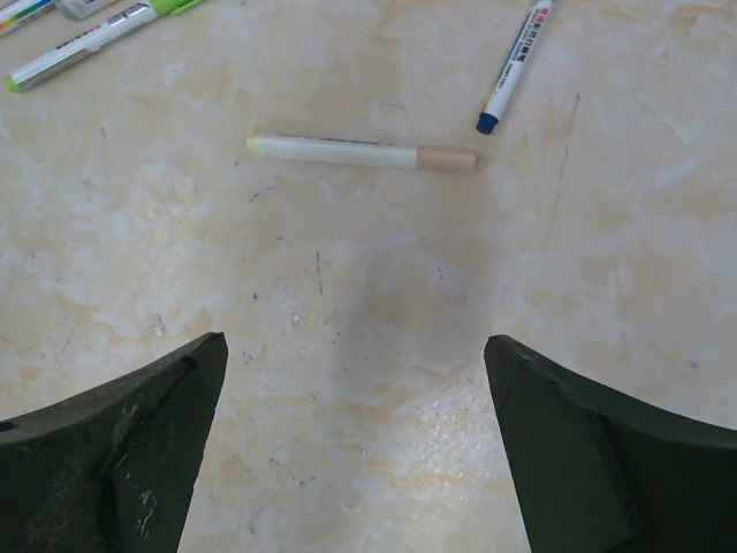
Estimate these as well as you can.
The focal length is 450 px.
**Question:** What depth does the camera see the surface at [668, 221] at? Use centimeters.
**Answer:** About 23.4 centimeters.

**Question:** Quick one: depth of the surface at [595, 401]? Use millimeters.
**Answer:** About 90 millimeters.

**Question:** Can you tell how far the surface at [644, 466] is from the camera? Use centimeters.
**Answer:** About 6.8 centimeters.

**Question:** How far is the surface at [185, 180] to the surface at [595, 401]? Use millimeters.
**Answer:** About 241 millimeters.

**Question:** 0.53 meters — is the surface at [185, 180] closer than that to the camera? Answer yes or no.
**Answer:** Yes.

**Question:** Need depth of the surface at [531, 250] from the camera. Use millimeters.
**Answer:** About 241 millimeters.

